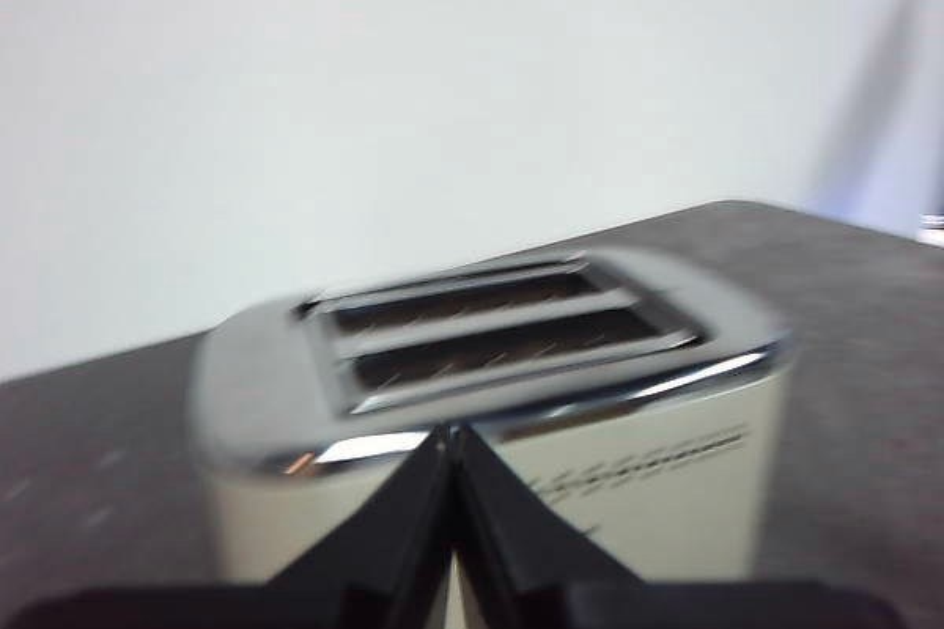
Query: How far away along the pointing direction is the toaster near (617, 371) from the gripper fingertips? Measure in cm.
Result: 13.9 centimetres.
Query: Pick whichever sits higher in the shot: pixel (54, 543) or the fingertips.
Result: The fingertips.
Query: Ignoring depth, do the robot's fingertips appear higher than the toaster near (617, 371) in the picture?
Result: No.
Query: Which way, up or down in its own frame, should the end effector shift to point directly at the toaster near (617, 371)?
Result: Down.
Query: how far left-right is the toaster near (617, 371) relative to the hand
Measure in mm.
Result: Right 62 millimetres.
